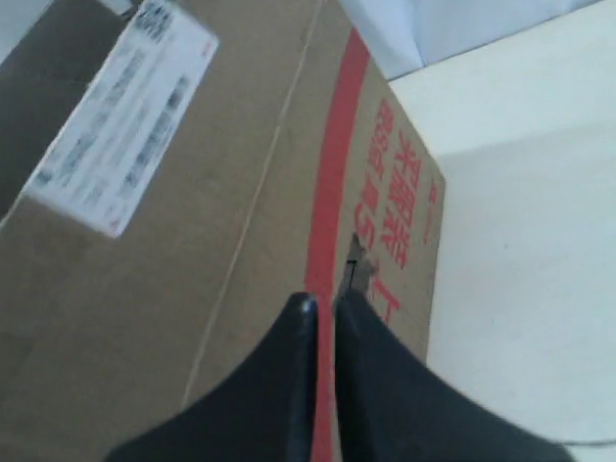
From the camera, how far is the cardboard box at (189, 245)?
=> About 18.4 cm from the camera.
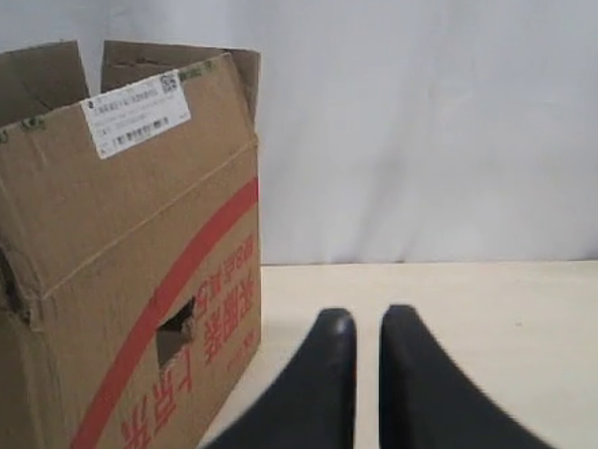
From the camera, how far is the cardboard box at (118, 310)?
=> About 34.8 cm from the camera.
